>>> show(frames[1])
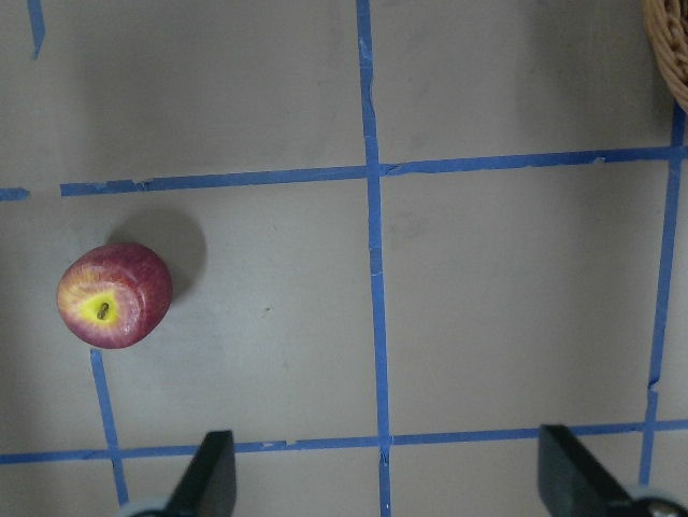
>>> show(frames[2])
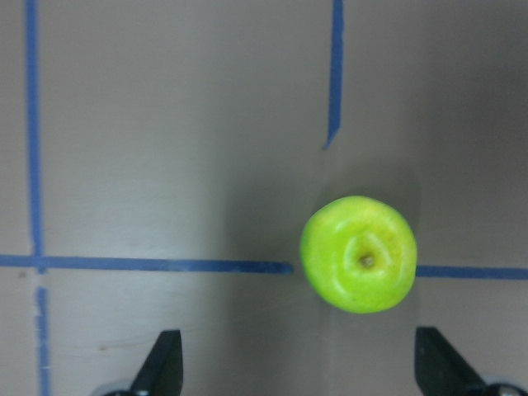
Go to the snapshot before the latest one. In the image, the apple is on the left.
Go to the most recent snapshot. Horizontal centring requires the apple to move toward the left.
